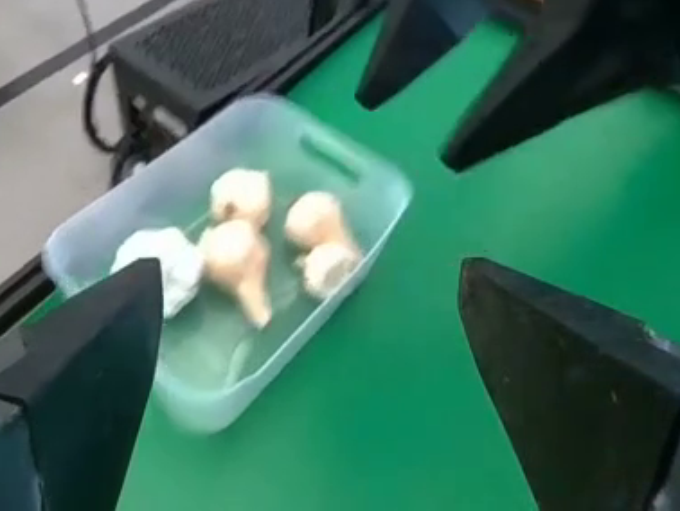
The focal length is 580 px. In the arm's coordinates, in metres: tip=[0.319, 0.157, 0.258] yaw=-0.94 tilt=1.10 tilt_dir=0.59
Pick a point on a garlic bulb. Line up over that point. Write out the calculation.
Garlic bulb: pixel (236, 247)
Going straight down, the gripper lands: below the picture
Gap right in the picture ≈ -0.012 m
Gap up in the picture ≈ 0.173 m
Picture right, in the arm's axes = (cos(yaw), sin(yaw)) = (cos(-0.94), sin(-0.94)) = (0.590, -0.808)
Picture up, in the arm's axes = (-sin(yaw), cos(yaw)) = (0.808, 0.590)
Move = gap right × picture right + gap up × picture up = -0.012 × (0.590, -0.808) + 0.173 × (0.808, 0.590) = (0.133, 0.112) m
Target = tip + move = (0.319, 0.157) + (0.133, 0.112) = (0.452, 0.269) m
Distance to move = √(0.133² + 0.112²) = 0.174 m
Lined up before the move (within 0.02 m)? 0.174 ≥ 0.02, so no
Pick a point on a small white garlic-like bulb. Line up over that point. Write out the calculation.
Small white garlic-like bulb: pixel (331, 259)
Going straight down, the gripper lands: below the picture
Gap right in the picture ≈ 0.052 m
Gap up in the picture ≈ 0.175 m
Picture right, in the arm's axes = (cos(yaw), sin(yaw)) = (cos(-0.94), sin(-0.94)) = (0.590, -0.808)
Picture up, in the arm's axes = (-sin(yaw), cos(yaw)) = (0.808, 0.590)
Move = gap right × picture right + gap up × picture up = 0.052 × (0.590, -0.808) + 0.175 × (0.808, 0.590) = (0.172, 0.061) m
Target = tip + move = (0.319, 0.157) + (0.172, 0.061) = (0.491, 0.218) m
Distance to move = √(0.172² + 0.061²) = 0.182 m
Lined up before the move (within 0.02 m)? 0.182 ≥ 0.02, so no
